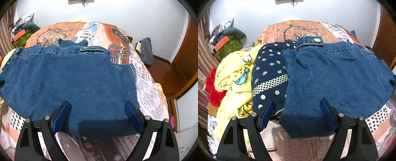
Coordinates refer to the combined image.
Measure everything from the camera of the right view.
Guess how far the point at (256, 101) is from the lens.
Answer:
Depth: 10.3 cm.
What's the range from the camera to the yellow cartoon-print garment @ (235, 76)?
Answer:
Roughly 19.8 cm from the viewpoint.
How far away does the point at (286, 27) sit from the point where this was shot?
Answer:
Roughly 34.7 cm.
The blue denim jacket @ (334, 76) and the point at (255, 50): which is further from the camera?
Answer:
The point at (255, 50) sits farther back.
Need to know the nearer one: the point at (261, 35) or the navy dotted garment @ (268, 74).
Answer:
The nearer one is the navy dotted garment @ (268, 74).
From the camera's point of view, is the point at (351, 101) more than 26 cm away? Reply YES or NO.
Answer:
NO
